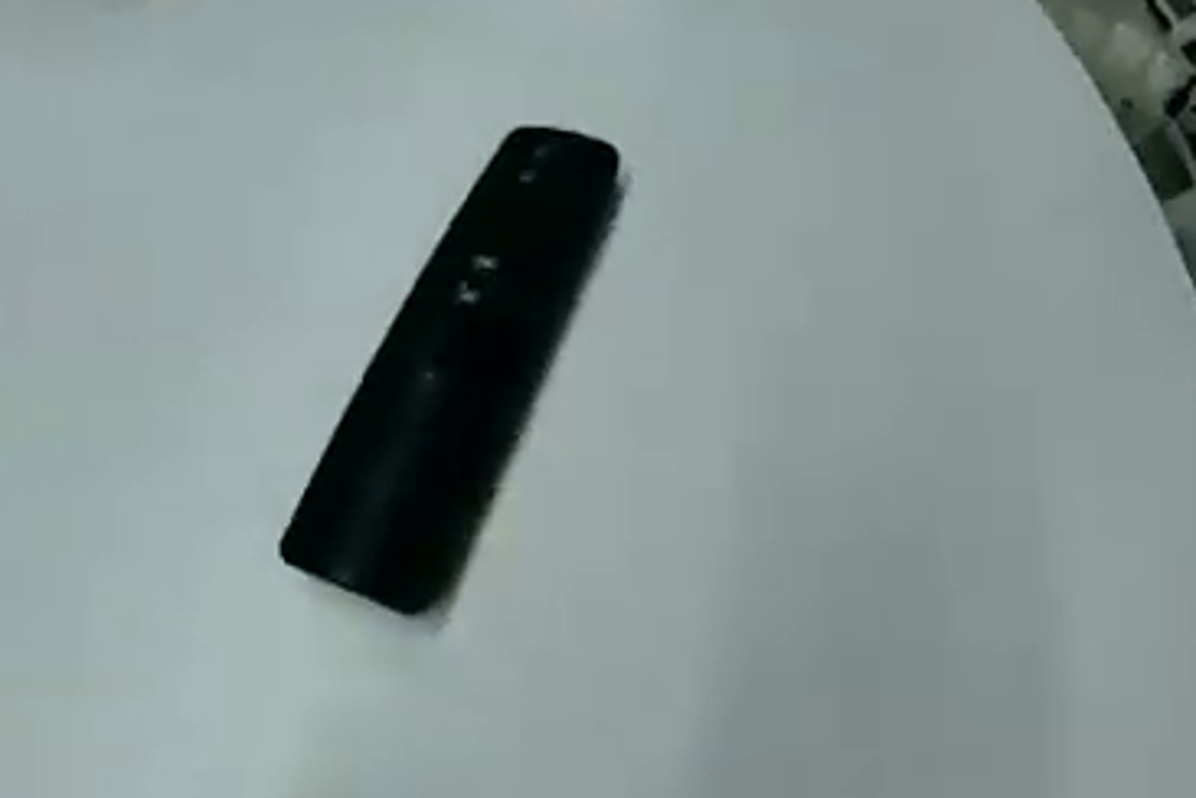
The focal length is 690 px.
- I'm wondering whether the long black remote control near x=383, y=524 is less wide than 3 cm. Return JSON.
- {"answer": false}
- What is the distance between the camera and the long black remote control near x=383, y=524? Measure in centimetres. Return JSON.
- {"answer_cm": 15.7}
